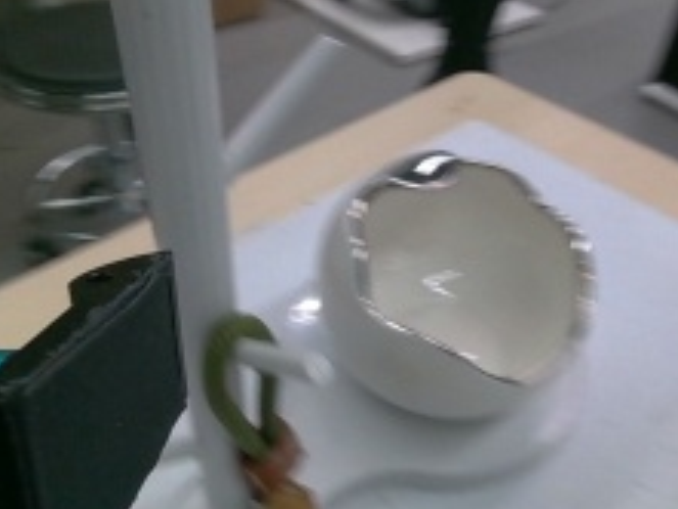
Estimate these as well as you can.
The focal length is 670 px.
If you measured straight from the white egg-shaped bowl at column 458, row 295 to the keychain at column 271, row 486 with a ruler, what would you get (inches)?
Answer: 6.2 inches
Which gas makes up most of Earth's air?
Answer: Nitrogen
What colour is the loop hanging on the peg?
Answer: Olive green
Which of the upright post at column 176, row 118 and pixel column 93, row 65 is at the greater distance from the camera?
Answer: pixel column 93, row 65
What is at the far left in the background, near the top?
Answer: It is a round stool with a metal base.
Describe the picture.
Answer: A white bowl with a wavy silver rim sits on a table beside a white post with a green loop hanging from its peg, with a dark object at the lower left.
